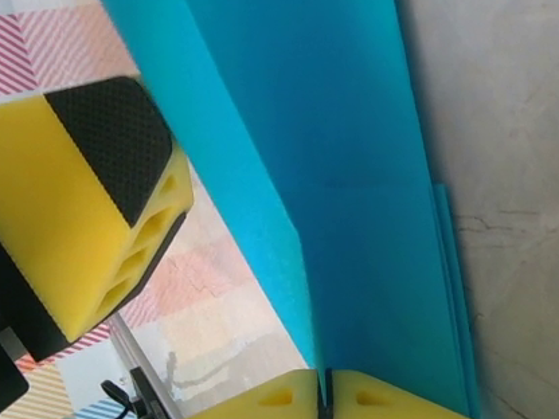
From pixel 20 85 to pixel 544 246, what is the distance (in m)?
0.68

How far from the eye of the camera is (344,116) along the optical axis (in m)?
0.07

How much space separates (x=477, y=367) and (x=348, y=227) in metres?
0.03

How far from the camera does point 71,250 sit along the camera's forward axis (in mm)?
110

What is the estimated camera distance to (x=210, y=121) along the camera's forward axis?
3.19 inches

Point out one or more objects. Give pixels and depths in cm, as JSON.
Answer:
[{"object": "folded layers", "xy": [298, 77], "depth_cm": 7.2}]

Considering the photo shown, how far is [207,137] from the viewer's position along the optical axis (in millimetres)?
84

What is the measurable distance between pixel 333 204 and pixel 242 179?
0.02 meters

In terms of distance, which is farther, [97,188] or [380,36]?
[97,188]

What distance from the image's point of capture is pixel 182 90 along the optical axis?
0.08 m

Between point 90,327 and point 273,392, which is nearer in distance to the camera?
point 273,392

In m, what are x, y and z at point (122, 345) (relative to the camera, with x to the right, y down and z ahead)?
(-0.181, 0.158, 0.628)

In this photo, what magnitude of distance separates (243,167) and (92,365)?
746mm

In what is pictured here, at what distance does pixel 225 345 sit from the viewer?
219mm

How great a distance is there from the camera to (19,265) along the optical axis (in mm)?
117

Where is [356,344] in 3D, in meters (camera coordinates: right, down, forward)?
(0.012, 0.021, 0.083)

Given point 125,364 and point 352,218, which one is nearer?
point 352,218

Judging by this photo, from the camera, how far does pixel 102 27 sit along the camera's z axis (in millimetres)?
239
